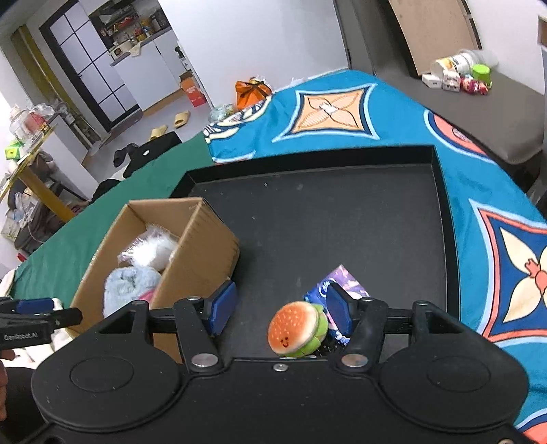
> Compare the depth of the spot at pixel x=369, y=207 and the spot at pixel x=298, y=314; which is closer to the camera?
spot at pixel x=298, y=314
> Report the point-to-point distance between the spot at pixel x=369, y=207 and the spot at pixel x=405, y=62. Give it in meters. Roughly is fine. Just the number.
0.51
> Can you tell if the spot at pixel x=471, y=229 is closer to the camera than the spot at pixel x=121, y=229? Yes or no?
yes
